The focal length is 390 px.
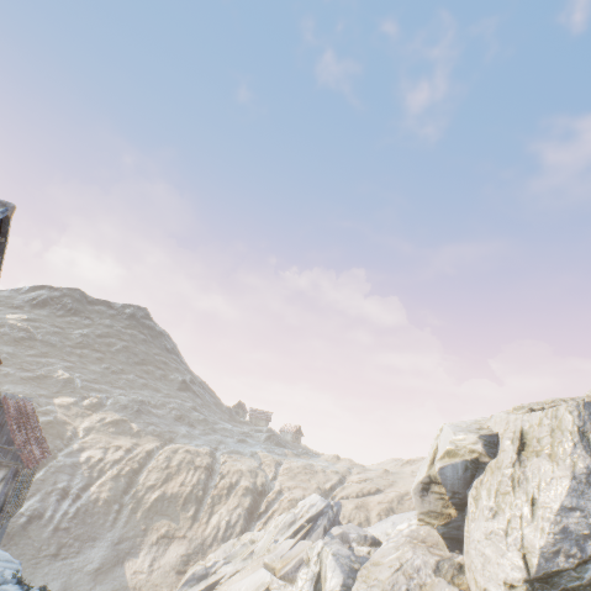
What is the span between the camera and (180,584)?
3564 cm

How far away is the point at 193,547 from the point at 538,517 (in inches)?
1333

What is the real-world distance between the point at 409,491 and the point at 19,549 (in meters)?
46.3

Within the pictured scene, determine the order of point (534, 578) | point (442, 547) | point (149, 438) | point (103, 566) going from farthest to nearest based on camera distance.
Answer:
point (149, 438) → point (103, 566) → point (442, 547) → point (534, 578)

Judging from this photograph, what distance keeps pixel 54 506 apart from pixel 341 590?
30.6m

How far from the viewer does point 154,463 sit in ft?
177

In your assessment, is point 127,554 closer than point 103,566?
No

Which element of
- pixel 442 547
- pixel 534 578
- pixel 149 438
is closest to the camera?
pixel 534 578

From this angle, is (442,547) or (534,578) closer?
(534,578)

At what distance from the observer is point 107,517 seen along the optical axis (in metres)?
41.5

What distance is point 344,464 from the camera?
78.0 meters

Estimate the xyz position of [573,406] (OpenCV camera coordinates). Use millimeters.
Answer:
(16500, 6712, 24893)

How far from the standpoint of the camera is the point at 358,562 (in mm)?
31759

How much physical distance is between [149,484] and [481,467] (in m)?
39.3

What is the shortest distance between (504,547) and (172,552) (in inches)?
1259

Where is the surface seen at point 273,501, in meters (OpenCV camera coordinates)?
(-3.14, 27.09, 51.45)

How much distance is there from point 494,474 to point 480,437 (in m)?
3.04

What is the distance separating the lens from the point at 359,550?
1307 inches

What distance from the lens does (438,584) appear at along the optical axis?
26.4 m

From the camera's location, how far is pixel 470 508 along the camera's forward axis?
27.7 metres

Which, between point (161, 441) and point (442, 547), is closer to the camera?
point (442, 547)

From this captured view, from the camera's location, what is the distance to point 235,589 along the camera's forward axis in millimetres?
33227

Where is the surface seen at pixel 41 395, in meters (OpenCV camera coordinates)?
(-42.81, 16.87, 63.17)
